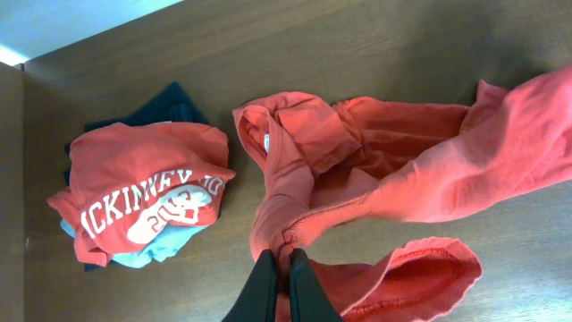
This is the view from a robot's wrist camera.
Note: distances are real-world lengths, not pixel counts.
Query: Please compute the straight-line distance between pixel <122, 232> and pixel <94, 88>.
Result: roughly 38.0 centimetres
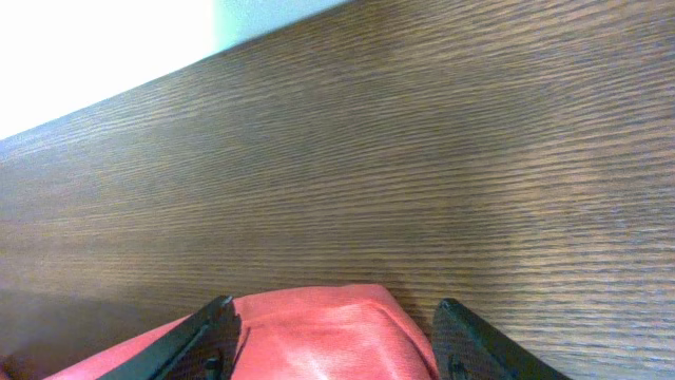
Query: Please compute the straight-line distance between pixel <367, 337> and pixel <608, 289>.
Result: roughly 8.2 centimetres
